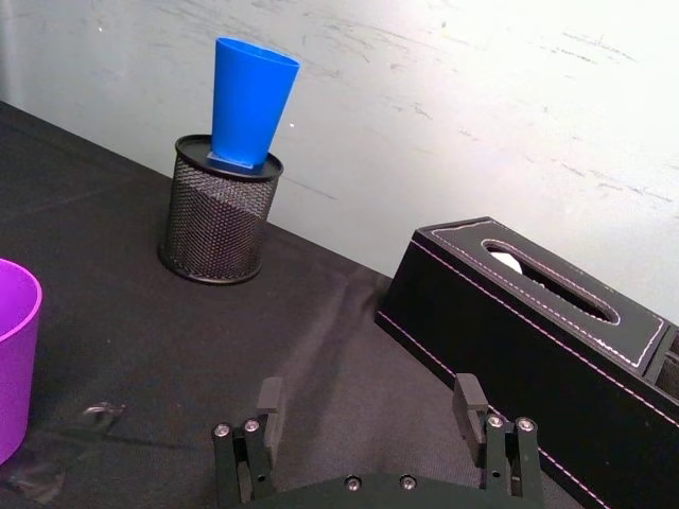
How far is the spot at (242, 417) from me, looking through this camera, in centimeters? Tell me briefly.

In this image, the depth of the spot at (242, 417) is roughly 24.6 cm.

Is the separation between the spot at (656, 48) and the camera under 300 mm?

No.

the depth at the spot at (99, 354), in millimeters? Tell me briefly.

The camera sees the spot at (99, 354) at a depth of 251 mm.

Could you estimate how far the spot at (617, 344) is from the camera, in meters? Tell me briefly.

From the viewpoint of this photo, the spot at (617, 344) is 0.264 m away.

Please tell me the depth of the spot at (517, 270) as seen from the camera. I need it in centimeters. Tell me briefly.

The depth of the spot at (517, 270) is 32.8 cm.

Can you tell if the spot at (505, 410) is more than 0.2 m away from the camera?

Yes.

